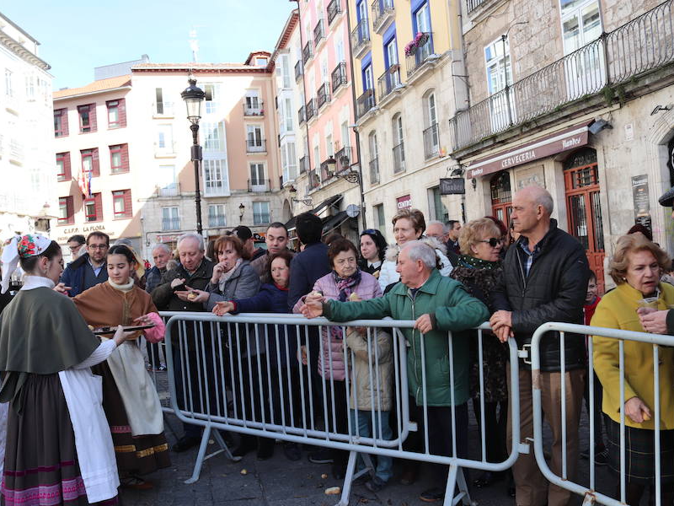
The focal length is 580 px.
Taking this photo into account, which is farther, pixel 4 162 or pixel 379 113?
pixel 4 162

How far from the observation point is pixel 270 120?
4398cm

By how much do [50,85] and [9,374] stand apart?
39.4m

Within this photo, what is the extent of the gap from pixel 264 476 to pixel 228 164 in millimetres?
40489

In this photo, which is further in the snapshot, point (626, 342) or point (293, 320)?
point (293, 320)

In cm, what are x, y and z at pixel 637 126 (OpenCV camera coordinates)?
(574, -241, 1131)

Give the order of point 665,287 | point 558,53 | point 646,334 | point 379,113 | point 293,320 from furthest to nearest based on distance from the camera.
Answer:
point 379,113 > point 558,53 > point 293,320 > point 665,287 > point 646,334

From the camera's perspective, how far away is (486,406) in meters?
3.89

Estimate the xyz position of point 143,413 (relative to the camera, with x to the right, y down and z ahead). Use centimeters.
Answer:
(-135, 112, 406)

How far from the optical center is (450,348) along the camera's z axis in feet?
11.3

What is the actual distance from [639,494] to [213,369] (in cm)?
290

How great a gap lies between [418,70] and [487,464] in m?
16.4

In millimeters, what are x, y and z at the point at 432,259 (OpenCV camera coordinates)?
(595, 39, 3656)

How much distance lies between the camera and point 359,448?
3727 millimetres

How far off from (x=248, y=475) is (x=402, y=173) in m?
17.3

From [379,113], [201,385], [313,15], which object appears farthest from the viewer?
[313,15]

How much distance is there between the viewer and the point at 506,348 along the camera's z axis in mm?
3689

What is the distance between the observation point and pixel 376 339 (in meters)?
3.65

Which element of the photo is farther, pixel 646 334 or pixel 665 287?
pixel 665 287

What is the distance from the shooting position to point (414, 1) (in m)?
18.7

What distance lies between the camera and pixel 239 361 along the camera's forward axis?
13.9 ft

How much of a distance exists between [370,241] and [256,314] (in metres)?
2.02

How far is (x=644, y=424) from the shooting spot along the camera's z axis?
2.85 metres
